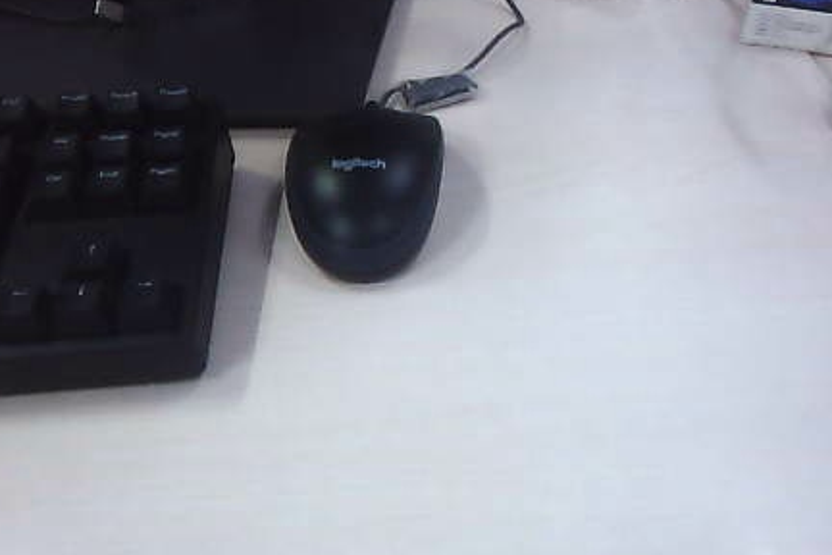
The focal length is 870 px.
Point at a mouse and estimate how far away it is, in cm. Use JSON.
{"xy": [364, 191], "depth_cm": 31.3}
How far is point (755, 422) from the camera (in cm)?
26.5
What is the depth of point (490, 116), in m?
0.412
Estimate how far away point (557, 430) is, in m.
0.265
